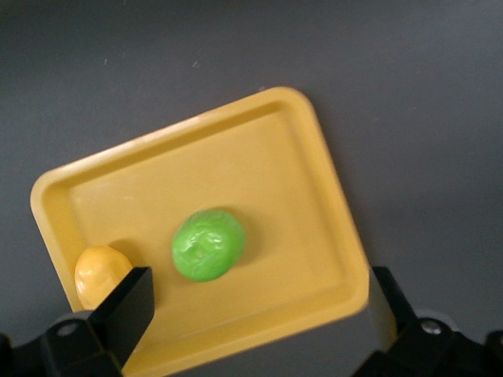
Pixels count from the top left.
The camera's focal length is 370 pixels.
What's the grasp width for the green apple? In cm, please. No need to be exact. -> 8 cm
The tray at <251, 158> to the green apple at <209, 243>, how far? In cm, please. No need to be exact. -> 11 cm
